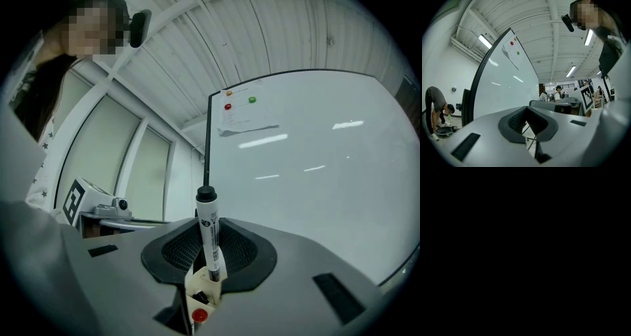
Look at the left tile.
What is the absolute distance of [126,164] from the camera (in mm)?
838

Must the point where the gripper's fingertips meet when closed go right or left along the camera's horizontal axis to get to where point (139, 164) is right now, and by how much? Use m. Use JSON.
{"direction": "left", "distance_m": 0.870}

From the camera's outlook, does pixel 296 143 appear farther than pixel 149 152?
No

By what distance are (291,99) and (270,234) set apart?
0.896 ft

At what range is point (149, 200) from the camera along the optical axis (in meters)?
1.126

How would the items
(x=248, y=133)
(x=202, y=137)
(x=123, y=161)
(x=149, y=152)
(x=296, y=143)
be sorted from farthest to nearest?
(x=202, y=137) → (x=149, y=152) → (x=123, y=161) → (x=248, y=133) → (x=296, y=143)

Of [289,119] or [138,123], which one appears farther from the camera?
[138,123]

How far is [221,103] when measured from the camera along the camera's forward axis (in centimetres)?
26.3

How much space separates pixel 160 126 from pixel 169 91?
49.6cm

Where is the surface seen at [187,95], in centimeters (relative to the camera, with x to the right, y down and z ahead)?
(-27.4, -84.3, 101.1)

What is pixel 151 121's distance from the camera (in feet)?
3.713

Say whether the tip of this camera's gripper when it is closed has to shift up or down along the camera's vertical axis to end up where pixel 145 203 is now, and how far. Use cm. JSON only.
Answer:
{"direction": "down", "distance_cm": 41.2}

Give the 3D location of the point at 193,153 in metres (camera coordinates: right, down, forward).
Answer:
(-0.328, -0.243, 1.854)

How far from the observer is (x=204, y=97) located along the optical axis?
104.1 centimetres

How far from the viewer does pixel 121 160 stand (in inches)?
34.36

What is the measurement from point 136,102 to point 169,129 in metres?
0.600

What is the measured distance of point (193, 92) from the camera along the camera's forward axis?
984mm

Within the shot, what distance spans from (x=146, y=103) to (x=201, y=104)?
27.36 inches

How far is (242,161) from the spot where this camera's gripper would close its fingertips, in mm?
137

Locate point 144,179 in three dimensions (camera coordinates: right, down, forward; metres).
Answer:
(-0.837, 0.153, 1.109)

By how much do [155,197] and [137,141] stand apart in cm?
75.4

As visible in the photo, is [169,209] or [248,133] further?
[169,209]

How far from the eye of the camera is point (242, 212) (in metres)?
0.182

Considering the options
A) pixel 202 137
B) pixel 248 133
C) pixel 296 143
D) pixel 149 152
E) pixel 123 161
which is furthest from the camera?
pixel 202 137

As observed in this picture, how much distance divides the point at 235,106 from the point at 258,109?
6.6cm

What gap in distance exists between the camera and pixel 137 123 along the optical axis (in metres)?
1.031

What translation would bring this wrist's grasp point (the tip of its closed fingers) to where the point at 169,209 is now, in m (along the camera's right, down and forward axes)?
(-0.583, 0.549, 1.180)
